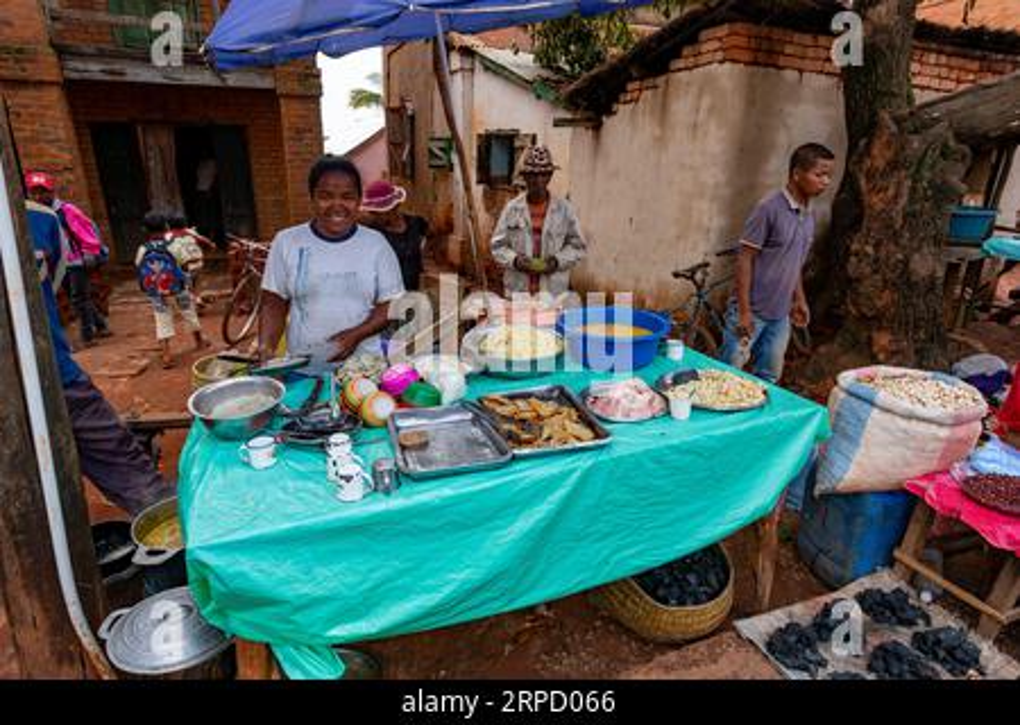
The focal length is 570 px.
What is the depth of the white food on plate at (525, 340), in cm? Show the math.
Endpoints: (479, 341), (562, 349)
Actual size ≈ 38.9 cm
Size in the image = √((562 − 479)² + (349 − 341)²) = 83 px
Distance from the camera = focal length × actual size ÷ size in the image = 570 × 38.9 ÷ 83 = 267.1 cm
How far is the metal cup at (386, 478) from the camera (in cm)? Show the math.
Endpoints: (386, 457), (386, 494)
Actual size ≈ 11.8 cm
Size in the image = 494 − 457 = 37 px
Distance from the camera = focal length × actual size ÷ size in the image = 570 × 11.8 ÷ 37 = 181.8 cm
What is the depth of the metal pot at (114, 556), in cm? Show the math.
Endpoints: (110, 520), (120, 582)
Actual size ≈ 30.2 cm
Size in the image = √((120 − 110)² + (582 − 520)²) = 63 px
Distance from the camera = focal length × actual size ÷ size in the image = 570 × 30.2 ÷ 63 = 273.2 cm
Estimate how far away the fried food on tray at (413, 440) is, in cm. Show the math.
Endpoints: (397, 440), (428, 438)
Actual size ≈ 11.2 cm
Size in the image = √((428 − 397)² + (440 − 438)²) = 31 px
Distance from the camera = focal length × actual size ÷ size in the image = 570 × 11.2 ÷ 31 = 205.9 cm
